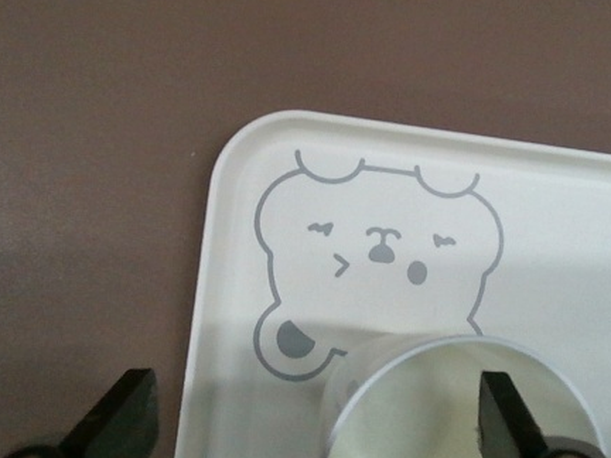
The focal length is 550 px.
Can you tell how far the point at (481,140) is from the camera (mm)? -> about 220 mm
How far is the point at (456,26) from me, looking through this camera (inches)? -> about 9.2 in
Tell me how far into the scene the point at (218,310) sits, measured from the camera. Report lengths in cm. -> about 21.6 cm
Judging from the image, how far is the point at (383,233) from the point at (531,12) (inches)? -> about 4.9 in
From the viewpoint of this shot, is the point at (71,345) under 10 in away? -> yep
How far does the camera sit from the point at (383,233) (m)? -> about 0.223 m
